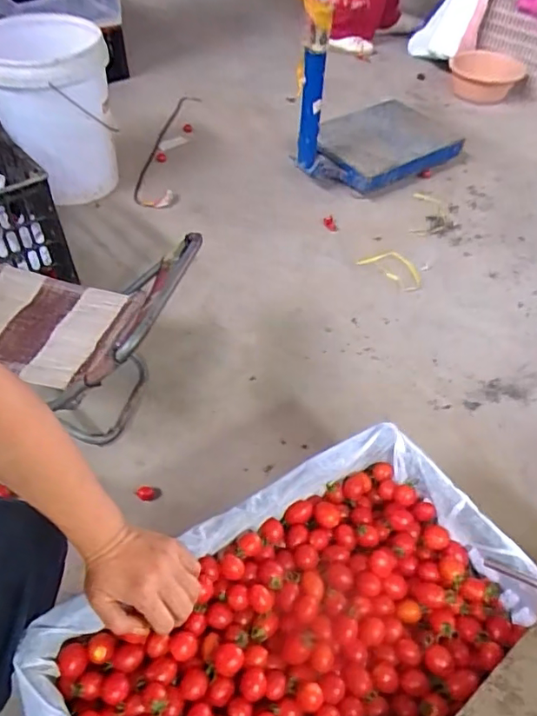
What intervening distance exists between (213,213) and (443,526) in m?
1.061

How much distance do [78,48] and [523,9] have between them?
147.3 centimetres

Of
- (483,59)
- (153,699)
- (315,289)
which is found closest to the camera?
(153,699)

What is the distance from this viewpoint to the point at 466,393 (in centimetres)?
108.7

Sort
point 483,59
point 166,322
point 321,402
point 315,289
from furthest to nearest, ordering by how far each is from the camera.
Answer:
point 483,59
point 315,289
point 166,322
point 321,402

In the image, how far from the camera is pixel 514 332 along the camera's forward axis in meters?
1.211

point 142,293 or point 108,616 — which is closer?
point 108,616

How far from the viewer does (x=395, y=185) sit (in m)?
1.539

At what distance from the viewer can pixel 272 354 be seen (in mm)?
1133

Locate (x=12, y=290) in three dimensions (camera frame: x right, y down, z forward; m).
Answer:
(-0.455, -0.119, 0.959)

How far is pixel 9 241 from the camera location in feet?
3.535

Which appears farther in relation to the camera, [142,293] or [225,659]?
[142,293]

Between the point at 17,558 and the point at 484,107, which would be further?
the point at 484,107

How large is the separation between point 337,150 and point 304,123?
6.98 inches

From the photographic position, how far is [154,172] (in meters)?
1.581

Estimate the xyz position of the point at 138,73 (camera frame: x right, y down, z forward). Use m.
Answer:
(-0.486, -1.061, 2.069)

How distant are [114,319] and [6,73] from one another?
0.660m

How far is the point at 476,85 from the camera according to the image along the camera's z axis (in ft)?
6.227

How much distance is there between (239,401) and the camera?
1.040 metres

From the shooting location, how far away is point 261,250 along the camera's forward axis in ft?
4.541

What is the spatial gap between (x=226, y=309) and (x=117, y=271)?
282 millimetres

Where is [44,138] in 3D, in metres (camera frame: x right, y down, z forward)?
(-0.525, -0.513, 1.288)

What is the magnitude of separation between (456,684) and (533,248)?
119.0 centimetres
